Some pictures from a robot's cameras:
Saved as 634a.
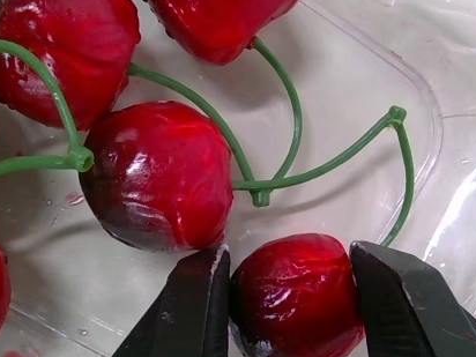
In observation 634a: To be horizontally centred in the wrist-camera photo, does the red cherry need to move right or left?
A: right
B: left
A: right
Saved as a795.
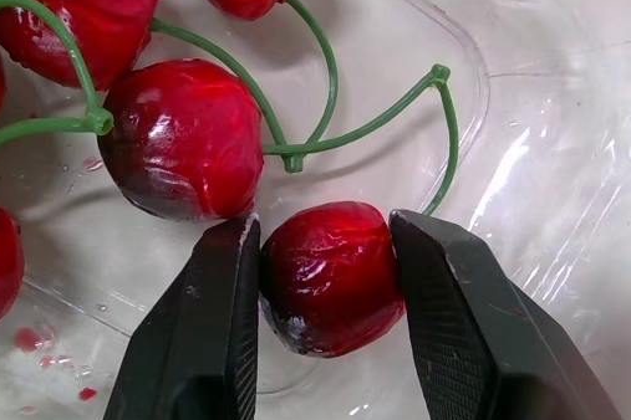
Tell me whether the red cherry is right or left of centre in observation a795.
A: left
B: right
A: left
